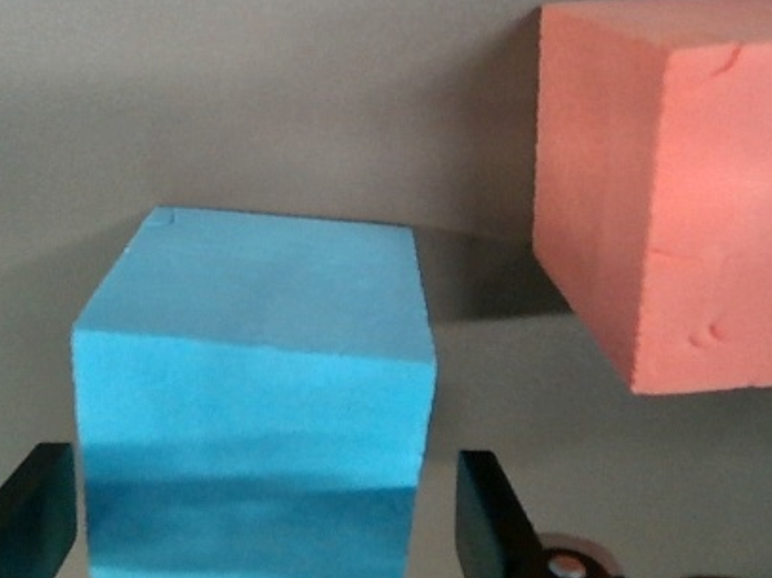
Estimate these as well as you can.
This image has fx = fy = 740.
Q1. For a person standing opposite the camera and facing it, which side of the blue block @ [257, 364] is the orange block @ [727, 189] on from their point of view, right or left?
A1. left

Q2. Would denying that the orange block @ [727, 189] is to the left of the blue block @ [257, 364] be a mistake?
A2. no

